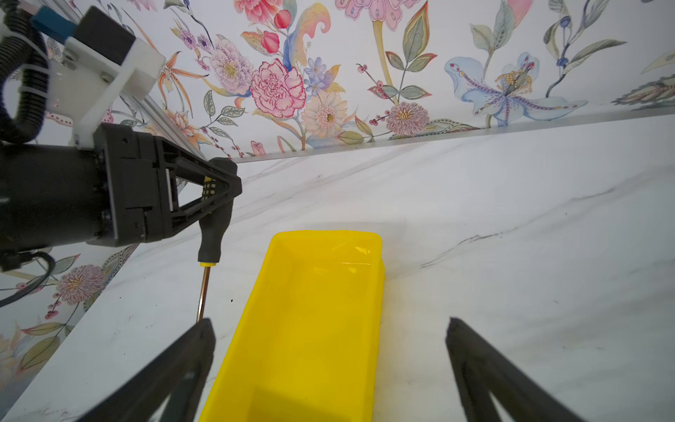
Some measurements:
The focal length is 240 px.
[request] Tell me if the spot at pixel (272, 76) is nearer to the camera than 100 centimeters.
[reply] yes
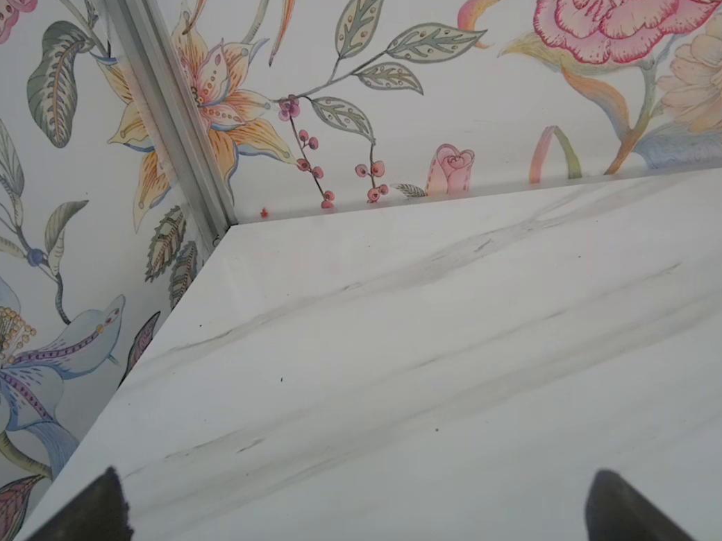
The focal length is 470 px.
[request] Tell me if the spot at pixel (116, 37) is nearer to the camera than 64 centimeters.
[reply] yes
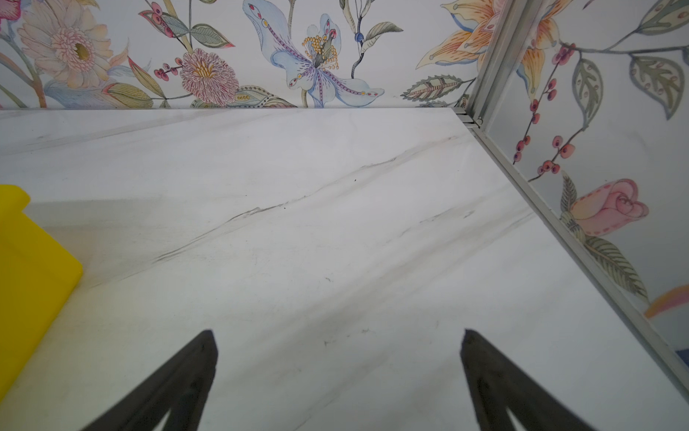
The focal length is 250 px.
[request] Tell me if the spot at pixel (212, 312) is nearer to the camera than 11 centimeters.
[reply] no
